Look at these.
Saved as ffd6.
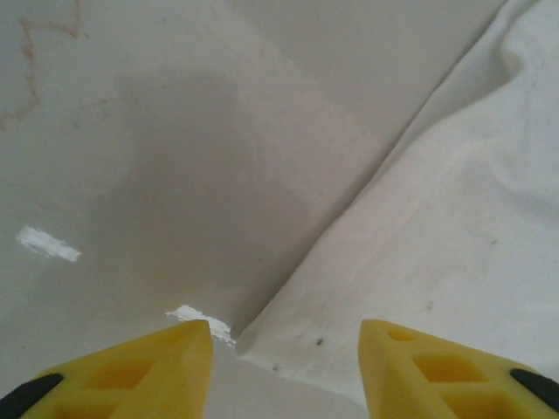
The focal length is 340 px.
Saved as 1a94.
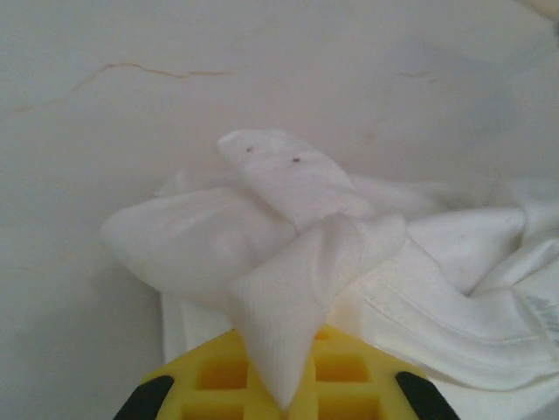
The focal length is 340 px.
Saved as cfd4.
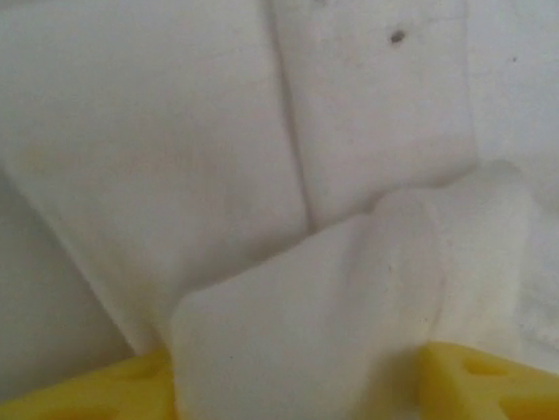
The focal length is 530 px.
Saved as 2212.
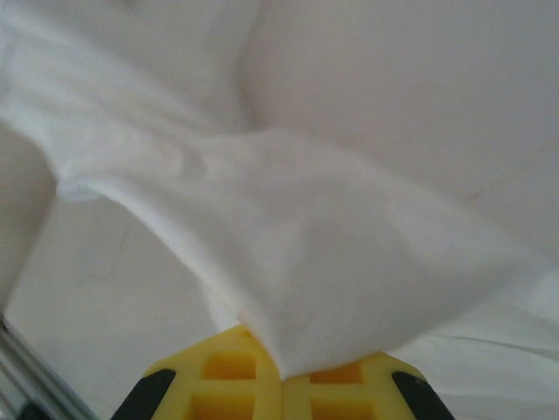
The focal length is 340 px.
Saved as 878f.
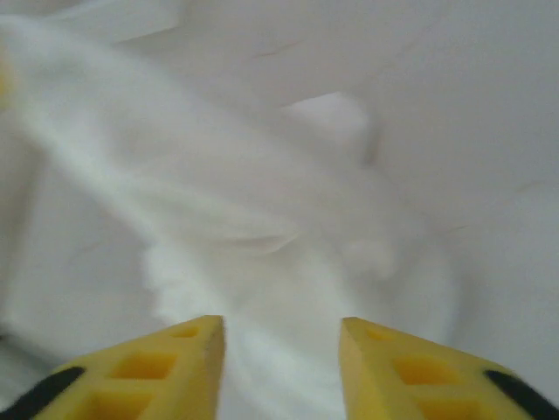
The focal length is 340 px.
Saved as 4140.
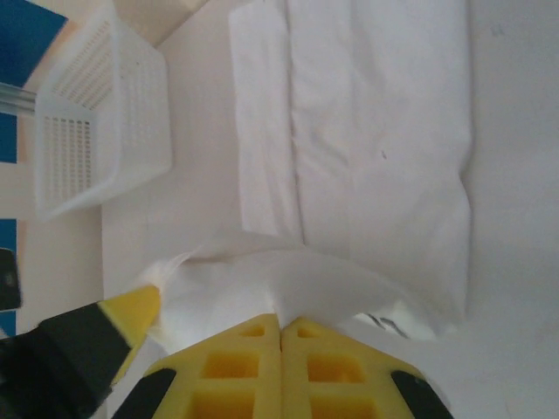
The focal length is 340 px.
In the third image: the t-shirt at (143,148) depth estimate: 9 cm
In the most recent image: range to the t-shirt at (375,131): 31 cm
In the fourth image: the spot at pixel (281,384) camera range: 6 cm
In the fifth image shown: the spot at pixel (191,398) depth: 7 cm
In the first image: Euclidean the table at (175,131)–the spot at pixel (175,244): 3 cm
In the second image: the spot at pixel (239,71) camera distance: 22 cm
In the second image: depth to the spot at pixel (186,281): 12 cm
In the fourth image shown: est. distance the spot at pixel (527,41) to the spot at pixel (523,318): 25 cm
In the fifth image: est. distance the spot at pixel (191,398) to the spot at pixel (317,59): 37 cm
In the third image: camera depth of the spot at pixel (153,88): 9 cm
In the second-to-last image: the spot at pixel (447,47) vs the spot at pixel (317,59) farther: The spot at pixel (317,59)
